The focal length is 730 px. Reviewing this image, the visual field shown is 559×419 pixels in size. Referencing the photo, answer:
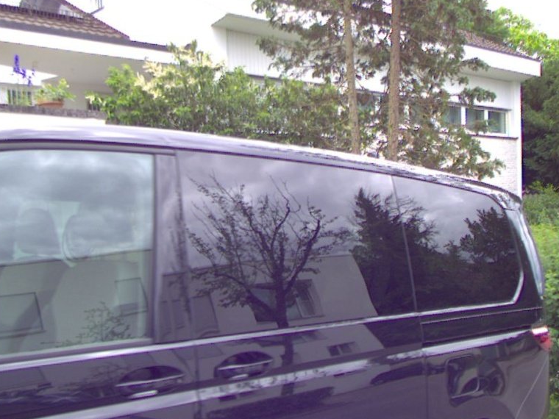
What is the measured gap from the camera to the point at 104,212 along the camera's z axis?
2.08 m

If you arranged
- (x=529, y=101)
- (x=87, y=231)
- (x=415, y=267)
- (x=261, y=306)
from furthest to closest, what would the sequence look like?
(x=529, y=101)
(x=261, y=306)
(x=415, y=267)
(x=87, y=231)

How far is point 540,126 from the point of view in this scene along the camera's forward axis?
1065 inches

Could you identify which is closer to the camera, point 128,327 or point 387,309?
point 387,309

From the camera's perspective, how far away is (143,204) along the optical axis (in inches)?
92.8

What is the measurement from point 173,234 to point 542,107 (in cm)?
2710

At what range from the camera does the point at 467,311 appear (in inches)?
131

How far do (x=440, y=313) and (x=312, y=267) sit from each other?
0.58 metres

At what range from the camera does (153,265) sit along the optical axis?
223 centimetres

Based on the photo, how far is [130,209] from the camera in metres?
2.37

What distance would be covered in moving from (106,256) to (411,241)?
1472mm

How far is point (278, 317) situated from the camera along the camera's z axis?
3.25 m

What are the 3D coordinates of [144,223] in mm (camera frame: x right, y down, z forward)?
(-431, 45, 2292)

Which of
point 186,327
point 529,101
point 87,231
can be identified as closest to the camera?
point 87,231

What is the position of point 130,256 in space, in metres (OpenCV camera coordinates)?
(-0.44, 0.13, 2.12)

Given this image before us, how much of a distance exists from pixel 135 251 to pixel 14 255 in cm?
147

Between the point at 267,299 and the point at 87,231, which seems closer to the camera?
the point at 87,231

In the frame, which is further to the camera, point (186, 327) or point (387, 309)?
point (186, 327)

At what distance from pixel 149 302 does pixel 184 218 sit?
0.90 feet

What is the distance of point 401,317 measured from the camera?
115 inches

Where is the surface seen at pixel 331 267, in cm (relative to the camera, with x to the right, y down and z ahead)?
(22, 24, 313)

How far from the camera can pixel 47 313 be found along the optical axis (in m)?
2.11

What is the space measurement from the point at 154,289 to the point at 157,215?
0.79ft
